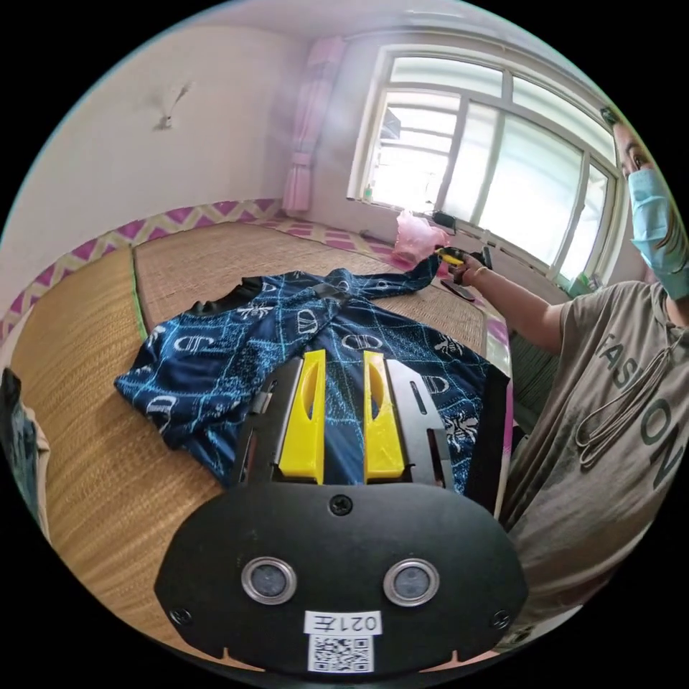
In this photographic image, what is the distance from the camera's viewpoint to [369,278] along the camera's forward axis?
1.03 meters

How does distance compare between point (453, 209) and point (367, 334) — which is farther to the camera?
point (453, 209)

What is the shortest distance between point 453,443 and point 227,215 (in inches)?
118.90

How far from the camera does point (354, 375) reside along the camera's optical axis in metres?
0.53

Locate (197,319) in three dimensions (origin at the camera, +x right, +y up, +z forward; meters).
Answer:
(-0.500, 0.106, 0.565)

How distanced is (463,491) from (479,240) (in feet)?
7.38

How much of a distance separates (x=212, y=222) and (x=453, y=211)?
2802mm

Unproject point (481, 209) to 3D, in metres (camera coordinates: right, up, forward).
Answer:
(1.445, 1.516, 1.565)

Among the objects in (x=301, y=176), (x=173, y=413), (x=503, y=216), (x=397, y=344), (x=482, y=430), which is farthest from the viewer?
(x=301, y=176)

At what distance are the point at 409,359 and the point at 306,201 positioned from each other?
9.053ft

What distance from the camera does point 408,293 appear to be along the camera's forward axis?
1047 mm

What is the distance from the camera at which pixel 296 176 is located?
199.6 centimetres

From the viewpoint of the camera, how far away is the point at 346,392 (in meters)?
0.49

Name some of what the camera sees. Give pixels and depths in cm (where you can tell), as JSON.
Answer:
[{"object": "shirt", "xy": [301, 344]}, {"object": "pink bag", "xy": [416, 241], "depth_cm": 151.9}, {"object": "woven mat", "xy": [92, 402]}, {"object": "person", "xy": [603, 402]}, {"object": "window", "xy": [494, 165]}]

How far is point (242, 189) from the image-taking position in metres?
1.90

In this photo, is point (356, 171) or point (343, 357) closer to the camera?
point (343, 357)

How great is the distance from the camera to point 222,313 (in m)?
0.61

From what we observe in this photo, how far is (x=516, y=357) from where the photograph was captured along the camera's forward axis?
166.7 cm
